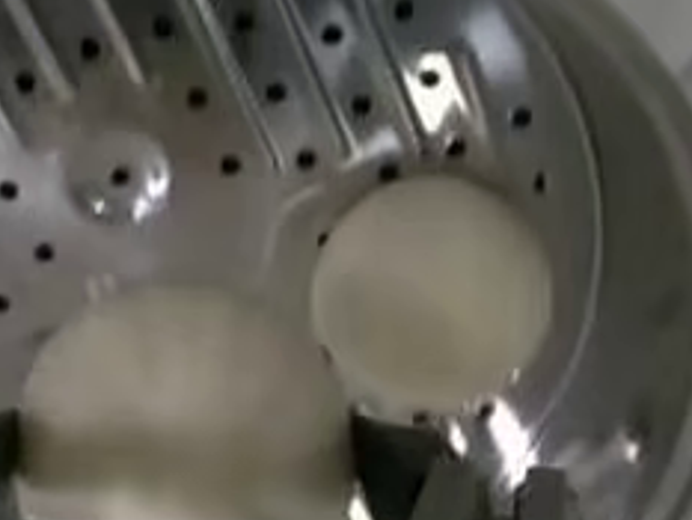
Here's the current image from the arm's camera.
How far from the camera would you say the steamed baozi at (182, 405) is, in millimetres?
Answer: 230 millimetres
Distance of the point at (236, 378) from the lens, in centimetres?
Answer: 23.5 centimetres
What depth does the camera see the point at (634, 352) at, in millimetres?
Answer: 343 millimetres
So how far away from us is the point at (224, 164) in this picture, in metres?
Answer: 0.315 metres
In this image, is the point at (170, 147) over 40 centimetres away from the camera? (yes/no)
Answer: no
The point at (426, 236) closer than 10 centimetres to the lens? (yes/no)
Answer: no
